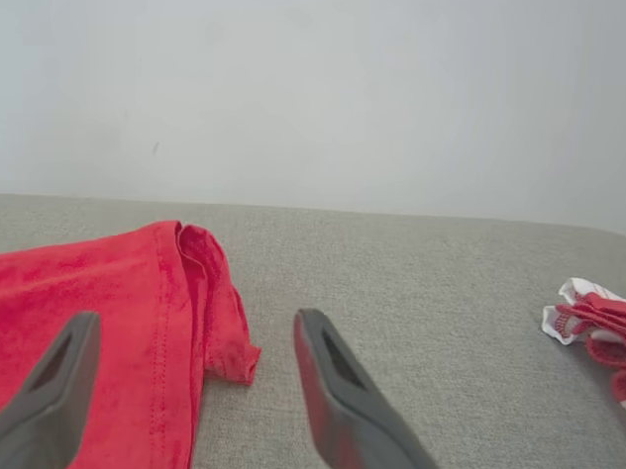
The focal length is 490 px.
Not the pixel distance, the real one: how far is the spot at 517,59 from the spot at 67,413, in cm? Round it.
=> about 59 centimeters
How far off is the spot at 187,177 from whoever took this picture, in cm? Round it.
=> about 60 centimeters
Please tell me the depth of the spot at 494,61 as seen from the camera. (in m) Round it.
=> about 0.57 meters
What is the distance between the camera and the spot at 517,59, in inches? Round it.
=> about 23 inches
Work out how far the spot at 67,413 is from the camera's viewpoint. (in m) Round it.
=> about 0.07 meters
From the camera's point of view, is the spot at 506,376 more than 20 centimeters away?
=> yes
